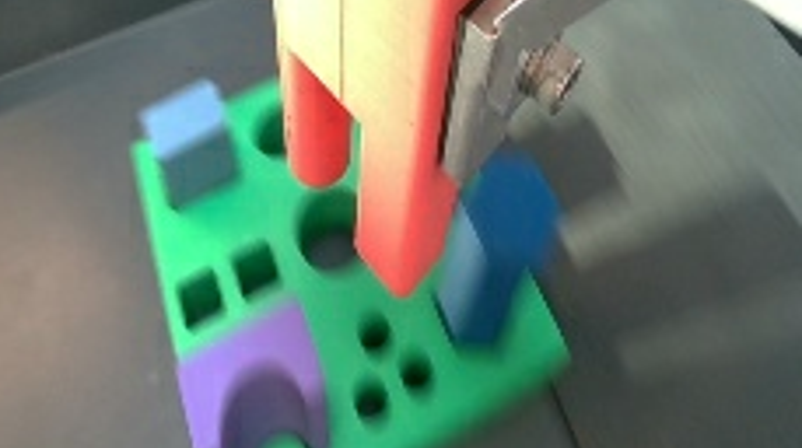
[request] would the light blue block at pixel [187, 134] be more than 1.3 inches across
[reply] Yes.
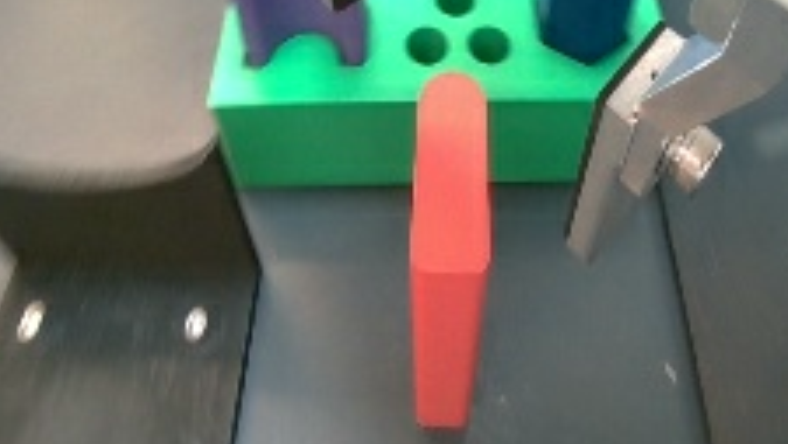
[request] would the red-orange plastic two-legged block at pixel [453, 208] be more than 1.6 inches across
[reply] No.
